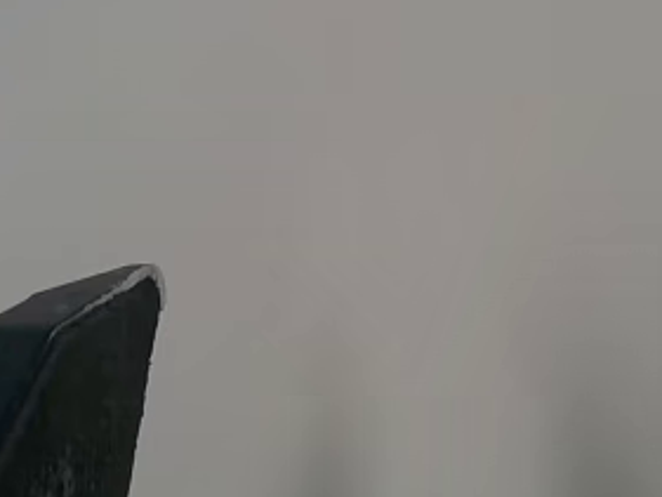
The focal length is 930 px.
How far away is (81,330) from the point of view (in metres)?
0.079

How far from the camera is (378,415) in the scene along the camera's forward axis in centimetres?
14.7

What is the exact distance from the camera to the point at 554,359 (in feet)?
0.484

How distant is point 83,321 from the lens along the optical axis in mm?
80

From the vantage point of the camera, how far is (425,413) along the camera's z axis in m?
0.146

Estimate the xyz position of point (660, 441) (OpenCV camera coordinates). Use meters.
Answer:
(0.049, 0.028, 0.135)

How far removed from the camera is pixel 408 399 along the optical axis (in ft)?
0.486

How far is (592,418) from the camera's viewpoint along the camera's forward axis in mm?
140

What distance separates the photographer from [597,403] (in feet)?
0.463

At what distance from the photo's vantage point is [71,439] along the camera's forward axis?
7.6cm
